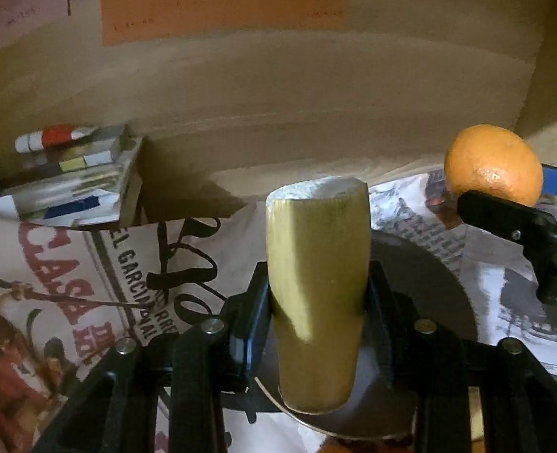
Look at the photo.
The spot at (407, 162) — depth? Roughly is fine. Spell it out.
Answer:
thirty-four centimetres
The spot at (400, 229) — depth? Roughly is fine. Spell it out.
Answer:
thirty-three centimetres
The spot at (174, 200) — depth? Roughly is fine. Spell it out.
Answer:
twenty-nine centimetres
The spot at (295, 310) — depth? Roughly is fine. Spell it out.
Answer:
ten centimetres
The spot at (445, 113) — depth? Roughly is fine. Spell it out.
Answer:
thirty centimetres
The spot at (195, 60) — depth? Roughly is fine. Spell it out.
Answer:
twenty-one centimetres
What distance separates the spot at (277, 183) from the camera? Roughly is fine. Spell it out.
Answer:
thirty-one centimetres
